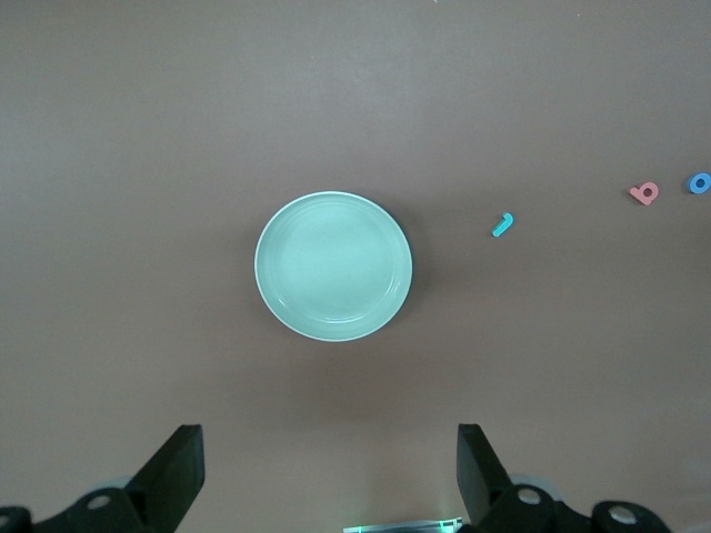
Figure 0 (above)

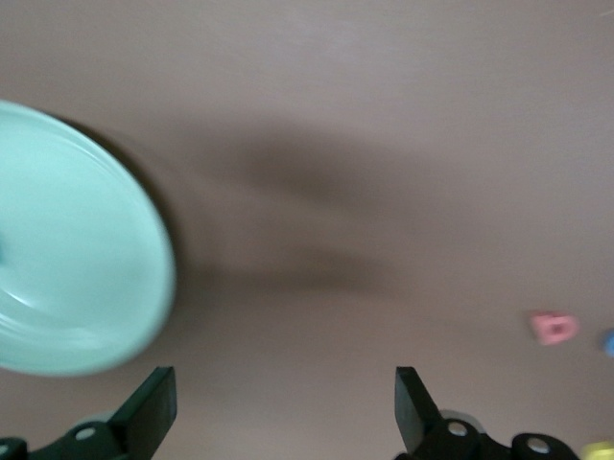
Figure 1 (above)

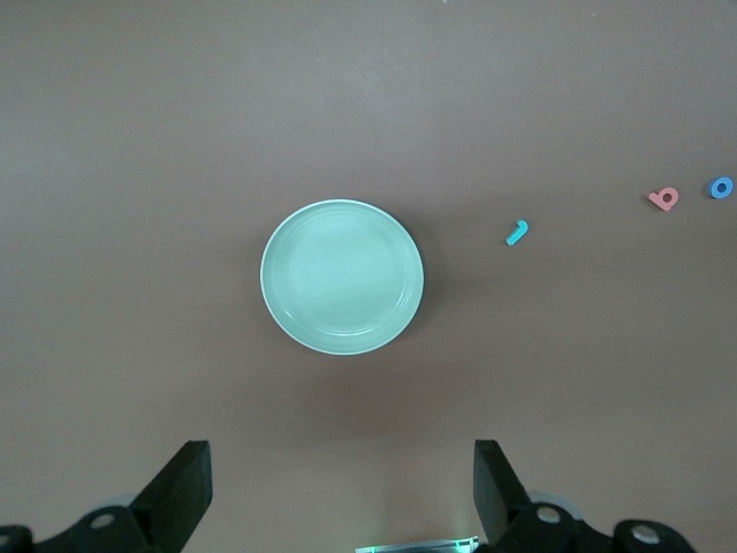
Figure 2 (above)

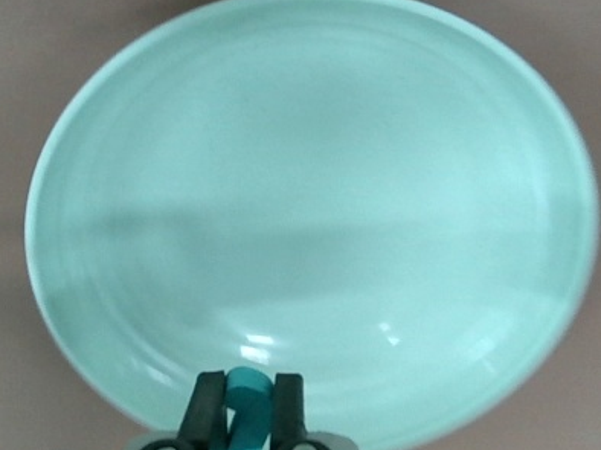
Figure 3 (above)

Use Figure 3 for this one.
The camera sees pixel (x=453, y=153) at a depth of 21.0 cm.
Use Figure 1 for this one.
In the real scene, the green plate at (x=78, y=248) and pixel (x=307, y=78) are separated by 20.2 cm, point to point.
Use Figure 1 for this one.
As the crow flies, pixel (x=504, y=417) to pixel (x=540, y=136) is 25.2 cm.
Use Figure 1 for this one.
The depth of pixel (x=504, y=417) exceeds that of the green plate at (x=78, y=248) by 7.2 cm.
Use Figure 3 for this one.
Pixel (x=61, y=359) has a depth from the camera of 25.8 cm.
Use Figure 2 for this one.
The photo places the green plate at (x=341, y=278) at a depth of 56.1 cm.
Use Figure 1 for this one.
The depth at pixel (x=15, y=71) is 23.2 cm.
